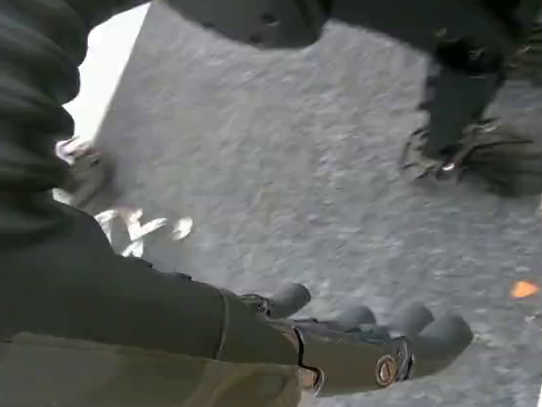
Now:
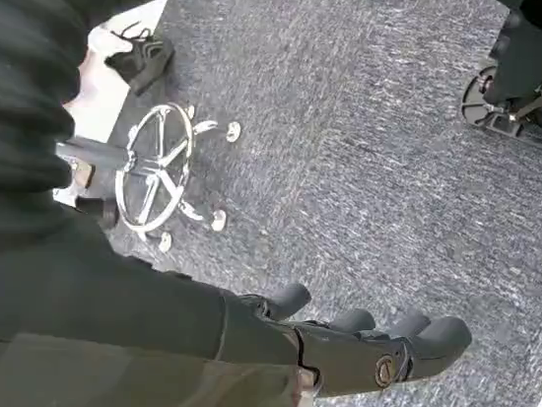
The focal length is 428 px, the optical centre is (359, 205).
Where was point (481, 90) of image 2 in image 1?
[417, 148]
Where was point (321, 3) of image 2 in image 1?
[256, 98]
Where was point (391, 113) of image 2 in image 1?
[337, 185]
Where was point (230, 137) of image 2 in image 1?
[179, 234]
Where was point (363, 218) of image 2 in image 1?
[325, 290]
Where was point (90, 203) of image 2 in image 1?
hidden
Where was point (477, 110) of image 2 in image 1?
[416, 169]
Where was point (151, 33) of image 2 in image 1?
[91, 145]
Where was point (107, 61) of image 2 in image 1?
hidden
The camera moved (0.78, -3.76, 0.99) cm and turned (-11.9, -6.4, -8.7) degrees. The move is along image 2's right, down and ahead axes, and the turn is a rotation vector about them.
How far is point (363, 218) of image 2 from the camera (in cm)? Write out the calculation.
Match in image 1: (325, 290)
Lens distortion: small
Corrected for the turn = (325, 290) rotated by (11.9, 6.4, 8.7) degrees = (368, 198)
Parallax in y = 198 − 218 = -20 px
Pixels from centre = 198 − 205 = -7 px
Depth = (focal length × move down − pixels from centre × move ahead) ÷ parallax = (428 × (-3.76) − (-7) × 0.99) ÷ (-20) = (-1609.28 − (-6.93)) ÷ (-20) = -1602.35 ÷ (-20) = 80.1 cm
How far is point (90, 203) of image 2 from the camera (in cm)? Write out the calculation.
Match in image 1: hidden, so can't triangulate
Depth ≈ 134.2 cm
